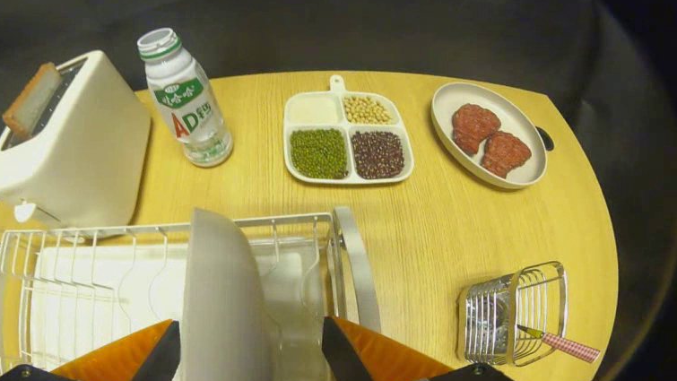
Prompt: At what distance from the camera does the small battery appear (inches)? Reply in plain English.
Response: There isn't a small battery in this view.

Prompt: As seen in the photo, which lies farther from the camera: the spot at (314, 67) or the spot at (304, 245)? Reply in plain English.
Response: The farther one is the spot at (314, 67).

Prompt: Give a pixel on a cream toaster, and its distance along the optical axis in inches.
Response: (73, 148), 7.0 in

